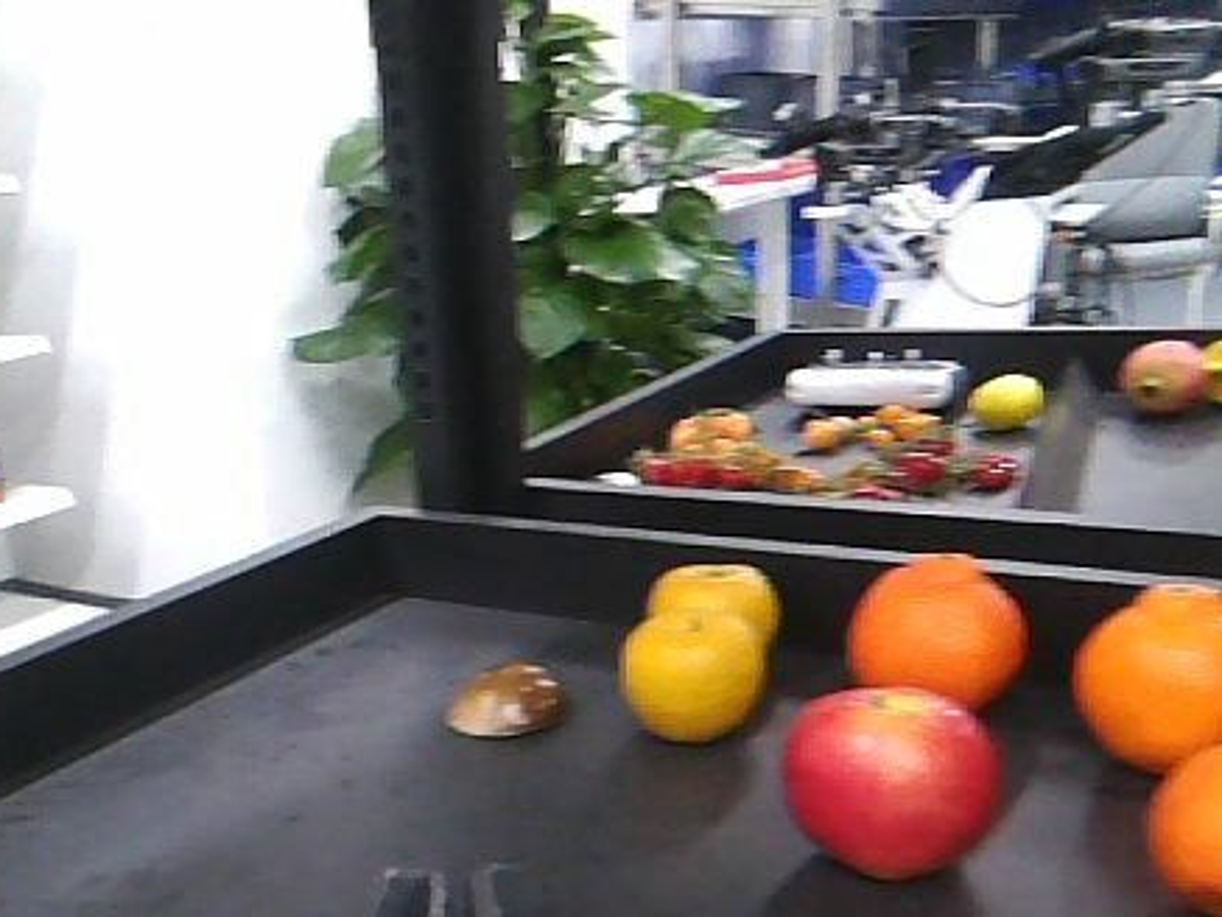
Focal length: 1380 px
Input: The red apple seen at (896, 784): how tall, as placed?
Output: Its top is 8.2cm up.
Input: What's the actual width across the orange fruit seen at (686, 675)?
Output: Looks like 8.3cm.
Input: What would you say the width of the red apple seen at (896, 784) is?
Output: Probably around 9.7cm.
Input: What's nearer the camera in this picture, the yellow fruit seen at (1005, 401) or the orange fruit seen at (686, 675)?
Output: The orange fruit.
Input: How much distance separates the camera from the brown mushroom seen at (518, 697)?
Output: Roughly 86.7cm from the viewpoint.
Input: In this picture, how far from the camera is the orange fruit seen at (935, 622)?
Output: 79.0cm from the camera.
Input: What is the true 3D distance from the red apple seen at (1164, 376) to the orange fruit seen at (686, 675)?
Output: approx 88.0cm
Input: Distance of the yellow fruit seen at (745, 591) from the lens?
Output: Looks like 88.2cm.
